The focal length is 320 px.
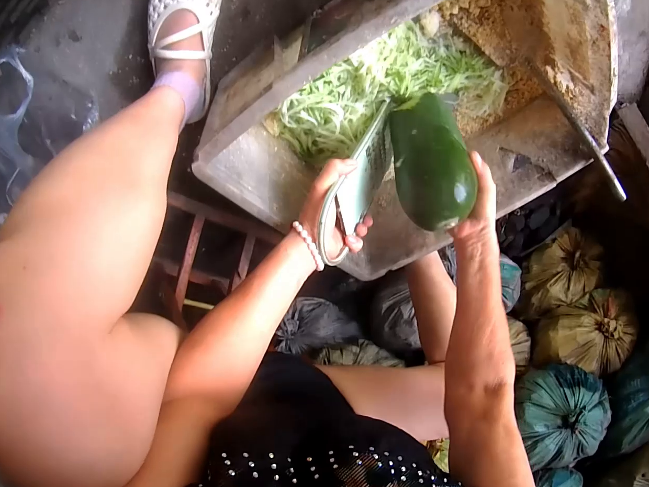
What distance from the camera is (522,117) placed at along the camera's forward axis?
467mm

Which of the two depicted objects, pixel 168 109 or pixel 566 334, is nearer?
pixel 168 109

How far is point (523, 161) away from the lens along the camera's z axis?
44.0 centimetres

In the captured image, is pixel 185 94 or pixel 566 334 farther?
pixel 566 334

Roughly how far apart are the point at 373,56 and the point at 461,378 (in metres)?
0.399

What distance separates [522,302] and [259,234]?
841 mm

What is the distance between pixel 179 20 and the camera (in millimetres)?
270

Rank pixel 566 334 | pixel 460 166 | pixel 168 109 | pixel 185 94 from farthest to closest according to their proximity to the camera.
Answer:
pixel 566 334
pixel 460 166
pixel 185 94
pixel 168 109

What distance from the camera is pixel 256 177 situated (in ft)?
1.202

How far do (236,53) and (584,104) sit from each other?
0.528 metres

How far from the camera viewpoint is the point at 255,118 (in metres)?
0.259

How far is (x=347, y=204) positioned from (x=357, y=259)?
172 mm

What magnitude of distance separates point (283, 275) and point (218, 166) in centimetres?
13.2

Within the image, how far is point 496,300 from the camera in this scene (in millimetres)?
345

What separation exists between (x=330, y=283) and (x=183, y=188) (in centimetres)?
54.0

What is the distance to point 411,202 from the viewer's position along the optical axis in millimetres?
361

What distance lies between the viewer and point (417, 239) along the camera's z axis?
19.97 inches

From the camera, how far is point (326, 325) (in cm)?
92.6

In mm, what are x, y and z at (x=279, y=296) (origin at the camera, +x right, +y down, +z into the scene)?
(-44, 52, 315)

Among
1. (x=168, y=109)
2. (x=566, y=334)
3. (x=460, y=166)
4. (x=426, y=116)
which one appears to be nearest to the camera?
(x=168, y=109)

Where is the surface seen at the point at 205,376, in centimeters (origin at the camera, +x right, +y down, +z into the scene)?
(-10.2, 11.4, 24.3)

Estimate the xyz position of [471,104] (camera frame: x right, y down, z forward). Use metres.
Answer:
(0.245, -0.229, 0.460)
